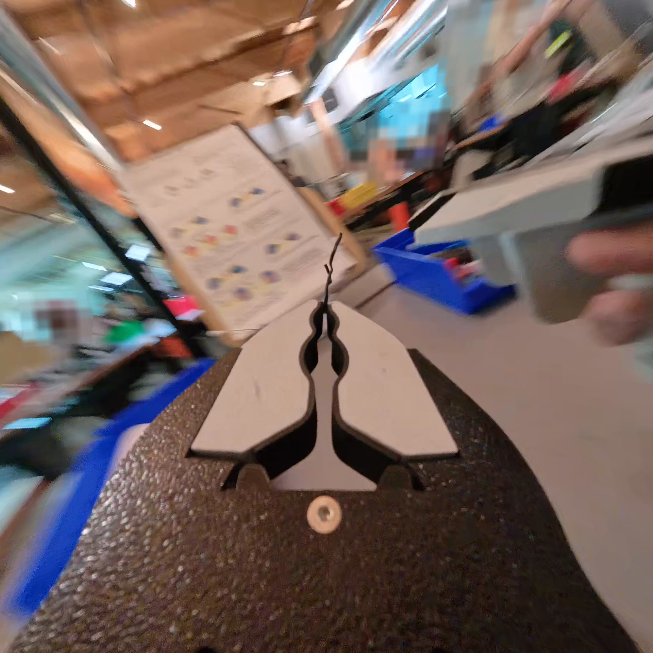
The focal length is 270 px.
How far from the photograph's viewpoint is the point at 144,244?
70.61 inches

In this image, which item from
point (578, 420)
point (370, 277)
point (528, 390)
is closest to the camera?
point (578, 420)

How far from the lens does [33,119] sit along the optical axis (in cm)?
292.5

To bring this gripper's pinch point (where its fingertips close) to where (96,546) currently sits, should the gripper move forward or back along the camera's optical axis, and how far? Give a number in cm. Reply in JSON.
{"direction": "back", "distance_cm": 9.5}

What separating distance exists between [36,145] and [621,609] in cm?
114.0

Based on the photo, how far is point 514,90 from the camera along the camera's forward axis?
2.659 meters

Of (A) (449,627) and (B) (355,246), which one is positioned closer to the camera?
(A) (449,627)

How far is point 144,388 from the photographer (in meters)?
1.786

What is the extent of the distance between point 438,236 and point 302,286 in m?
0.439

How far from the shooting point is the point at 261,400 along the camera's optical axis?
0.247 ft

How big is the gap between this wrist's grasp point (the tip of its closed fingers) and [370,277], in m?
0.674

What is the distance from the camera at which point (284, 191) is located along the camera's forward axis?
58.6 cm

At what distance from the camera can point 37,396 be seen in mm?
1652

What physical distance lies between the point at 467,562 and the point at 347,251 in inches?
22.63

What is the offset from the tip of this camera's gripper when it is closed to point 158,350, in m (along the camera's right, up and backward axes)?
(-1.005, -0.156, -1.498)

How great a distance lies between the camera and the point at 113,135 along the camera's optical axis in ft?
13.913

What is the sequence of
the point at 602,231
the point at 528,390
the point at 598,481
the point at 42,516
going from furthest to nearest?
the point at 42,516 → the point at 528,390 → the point at 598,481 → the point at 602,231

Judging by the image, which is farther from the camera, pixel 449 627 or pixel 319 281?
pixel 319 281

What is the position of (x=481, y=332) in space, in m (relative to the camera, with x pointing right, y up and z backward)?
(0.215, -0.008, -0.380)

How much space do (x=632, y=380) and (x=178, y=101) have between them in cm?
621.9

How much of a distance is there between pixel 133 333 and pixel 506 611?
2.208 meters

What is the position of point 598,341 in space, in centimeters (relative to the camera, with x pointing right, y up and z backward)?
(28.4, -1.6, -28.6)

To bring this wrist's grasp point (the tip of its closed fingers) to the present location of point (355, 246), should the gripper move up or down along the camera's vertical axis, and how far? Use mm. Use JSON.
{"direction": "up", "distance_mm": 161}

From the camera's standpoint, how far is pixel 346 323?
0.108 m

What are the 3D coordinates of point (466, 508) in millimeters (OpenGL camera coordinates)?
(27, -35, -53)

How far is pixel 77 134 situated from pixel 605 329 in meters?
4.757

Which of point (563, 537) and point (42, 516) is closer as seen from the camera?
point (563, 537)
